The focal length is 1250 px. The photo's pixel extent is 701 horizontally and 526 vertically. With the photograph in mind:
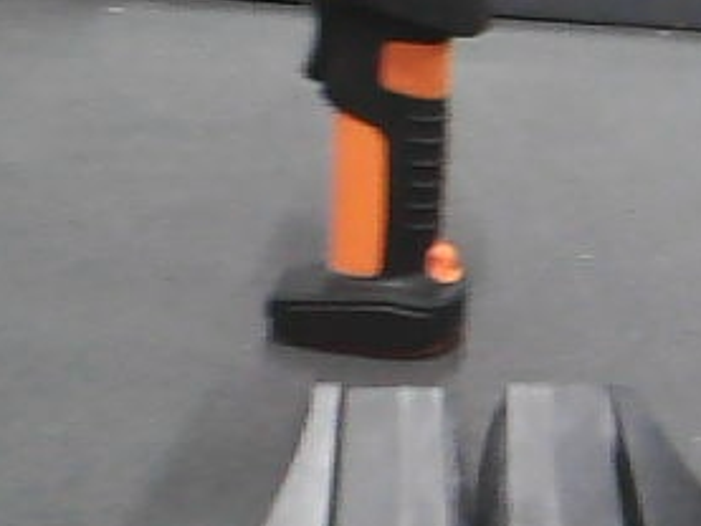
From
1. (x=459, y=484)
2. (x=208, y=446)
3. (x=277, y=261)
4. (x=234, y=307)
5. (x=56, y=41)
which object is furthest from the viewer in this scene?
(x=56, y=41)

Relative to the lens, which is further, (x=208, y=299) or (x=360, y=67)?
(x=208, y=299)

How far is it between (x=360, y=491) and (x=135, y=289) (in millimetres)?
448

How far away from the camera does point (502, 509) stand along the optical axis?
0.322ft

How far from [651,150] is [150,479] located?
0.395 metres

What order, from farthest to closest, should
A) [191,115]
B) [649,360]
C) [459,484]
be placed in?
[191,115], [649,360], [459,484]

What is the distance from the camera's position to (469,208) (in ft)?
2.052

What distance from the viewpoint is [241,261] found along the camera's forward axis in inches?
22.32

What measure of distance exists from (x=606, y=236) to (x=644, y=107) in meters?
0.214

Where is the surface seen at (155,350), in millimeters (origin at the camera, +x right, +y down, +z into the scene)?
(-73, 33, 493)

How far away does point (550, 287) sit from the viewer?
545 millimetres

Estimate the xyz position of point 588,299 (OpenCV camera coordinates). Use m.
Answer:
(0.101, 0.016, 0.533)

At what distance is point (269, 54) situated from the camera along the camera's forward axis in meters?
0.876

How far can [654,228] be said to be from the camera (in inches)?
23.79

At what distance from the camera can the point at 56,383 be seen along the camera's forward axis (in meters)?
0.471

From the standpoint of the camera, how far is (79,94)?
783mm

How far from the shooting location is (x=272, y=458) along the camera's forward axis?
0.426m

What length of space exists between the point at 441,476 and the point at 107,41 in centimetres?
82.8

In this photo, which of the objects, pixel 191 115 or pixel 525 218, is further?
pixel 191 115

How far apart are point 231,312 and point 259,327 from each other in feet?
0.055

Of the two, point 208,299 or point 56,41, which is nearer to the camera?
point 208,299

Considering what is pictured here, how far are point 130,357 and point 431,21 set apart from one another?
0.172 m

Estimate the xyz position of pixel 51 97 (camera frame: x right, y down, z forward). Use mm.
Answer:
(-179, -101, 776)
